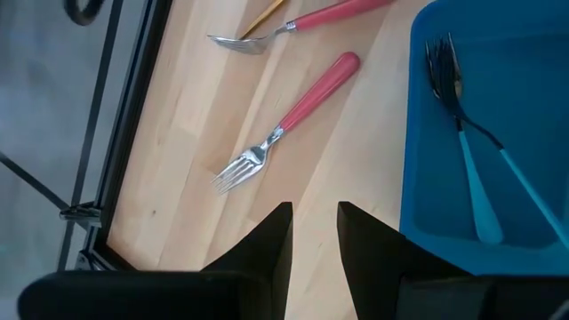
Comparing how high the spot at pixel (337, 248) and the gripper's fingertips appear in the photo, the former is lower.
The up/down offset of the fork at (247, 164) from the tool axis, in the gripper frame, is 54 mm down.
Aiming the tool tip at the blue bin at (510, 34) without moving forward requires 160 mm to the right and 74 mm up.
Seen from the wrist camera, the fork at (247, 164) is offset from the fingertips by 54 mm to the left.
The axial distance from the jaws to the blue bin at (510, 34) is 141 mm.
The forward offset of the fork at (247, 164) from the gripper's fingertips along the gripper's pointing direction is 203 mm.
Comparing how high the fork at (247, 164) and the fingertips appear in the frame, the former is higher.
